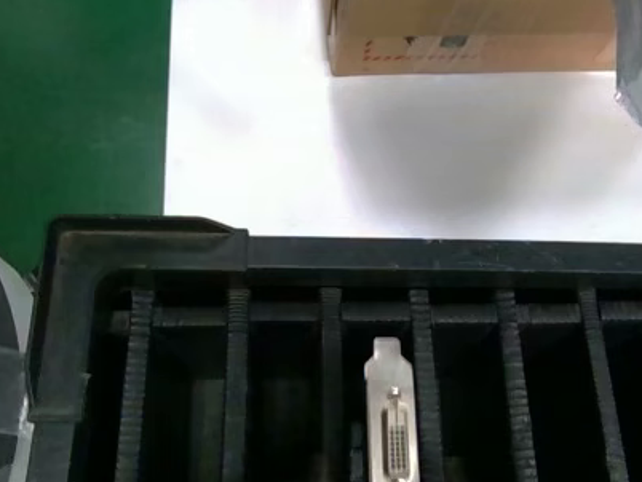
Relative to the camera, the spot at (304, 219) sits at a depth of 42.6cm.
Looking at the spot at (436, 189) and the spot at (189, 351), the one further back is the spot at (436, 189).
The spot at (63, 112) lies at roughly 127.7cm from the camera.
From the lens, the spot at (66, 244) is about 23.0cm away.
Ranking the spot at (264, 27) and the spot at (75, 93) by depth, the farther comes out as the spot at (75, 93).
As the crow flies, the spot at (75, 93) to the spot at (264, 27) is 93.9cm.
